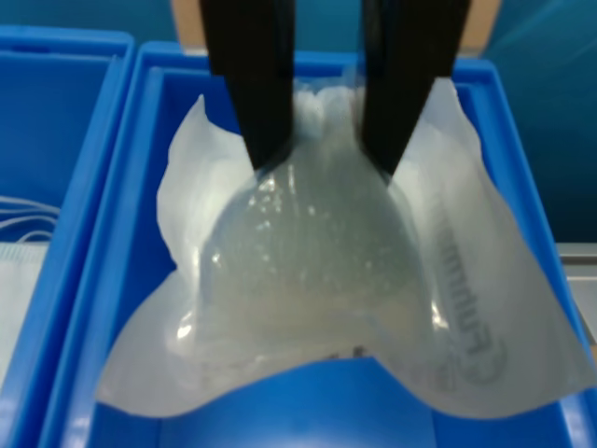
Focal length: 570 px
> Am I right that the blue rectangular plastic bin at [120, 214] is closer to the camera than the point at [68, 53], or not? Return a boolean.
true
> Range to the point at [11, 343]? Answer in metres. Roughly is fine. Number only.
0.27
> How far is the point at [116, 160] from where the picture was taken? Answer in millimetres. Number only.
203
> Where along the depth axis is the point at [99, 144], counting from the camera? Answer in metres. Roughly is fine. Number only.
0.21
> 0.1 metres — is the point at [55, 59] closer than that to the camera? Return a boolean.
false
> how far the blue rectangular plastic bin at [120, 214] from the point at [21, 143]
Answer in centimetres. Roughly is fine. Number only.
12
